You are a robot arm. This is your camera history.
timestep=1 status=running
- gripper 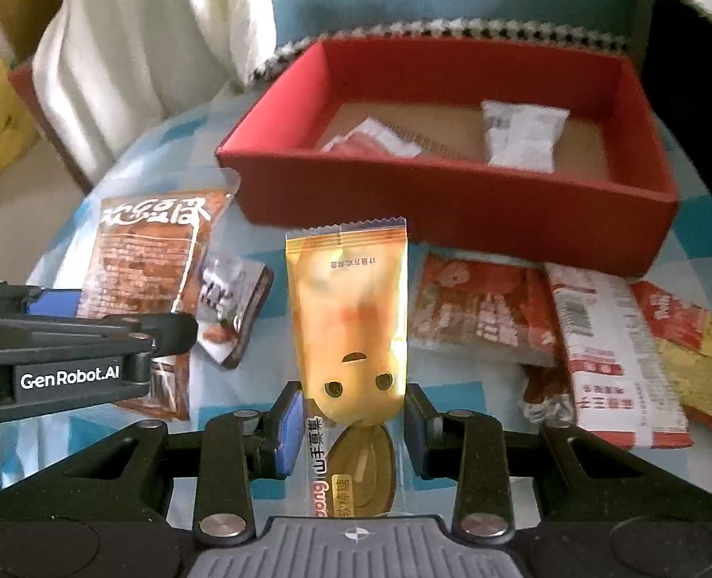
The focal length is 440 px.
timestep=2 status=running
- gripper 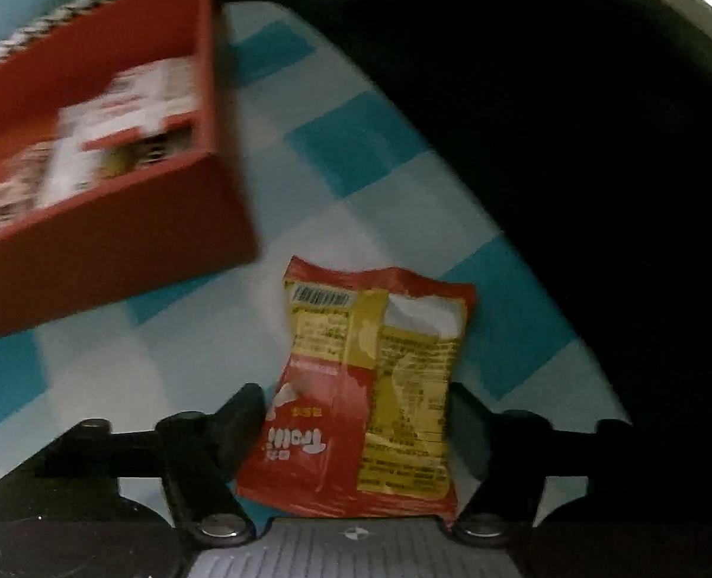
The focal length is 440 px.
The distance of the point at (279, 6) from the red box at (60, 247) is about 0.251 meters.
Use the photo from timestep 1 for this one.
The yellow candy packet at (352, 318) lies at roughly 0.134 meters from the camera.
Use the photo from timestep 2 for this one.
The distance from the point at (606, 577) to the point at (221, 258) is 0.165 meters.
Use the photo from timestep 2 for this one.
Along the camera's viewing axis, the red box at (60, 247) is 0.135 meters out.
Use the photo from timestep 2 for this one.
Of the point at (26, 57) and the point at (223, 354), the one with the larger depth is the point at (26, 57).
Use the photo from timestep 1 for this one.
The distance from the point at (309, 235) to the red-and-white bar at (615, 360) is 0.148 meters.
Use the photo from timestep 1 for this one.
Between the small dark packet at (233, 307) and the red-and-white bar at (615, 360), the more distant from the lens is the small dark packet.
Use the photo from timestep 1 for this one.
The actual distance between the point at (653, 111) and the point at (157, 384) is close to 0.459 meters.
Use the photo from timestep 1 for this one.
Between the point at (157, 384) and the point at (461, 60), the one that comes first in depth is the point at (157, 384).
